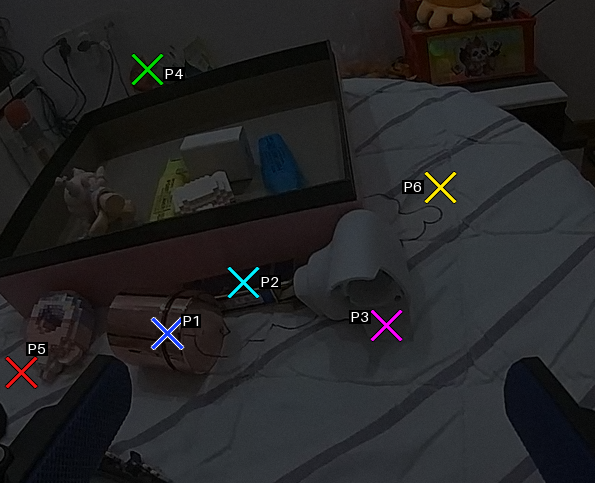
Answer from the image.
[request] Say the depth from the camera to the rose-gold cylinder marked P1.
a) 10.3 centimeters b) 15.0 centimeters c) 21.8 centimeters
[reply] c) 21.8 centimeters
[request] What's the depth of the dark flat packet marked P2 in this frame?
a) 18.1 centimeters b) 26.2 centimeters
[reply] b) 26.2 centimeters
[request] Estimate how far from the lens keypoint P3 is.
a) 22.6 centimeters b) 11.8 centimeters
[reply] a) 22.6 centimeters
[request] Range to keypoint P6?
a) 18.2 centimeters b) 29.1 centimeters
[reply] b) 29.1 centimeters
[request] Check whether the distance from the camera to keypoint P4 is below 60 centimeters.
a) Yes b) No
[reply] b) No
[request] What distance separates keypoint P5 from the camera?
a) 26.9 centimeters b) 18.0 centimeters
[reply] a) 26.9 centimeters
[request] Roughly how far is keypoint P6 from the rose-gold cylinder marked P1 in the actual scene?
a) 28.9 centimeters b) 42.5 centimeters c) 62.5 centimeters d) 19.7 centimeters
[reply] d) 19.7 centimeters
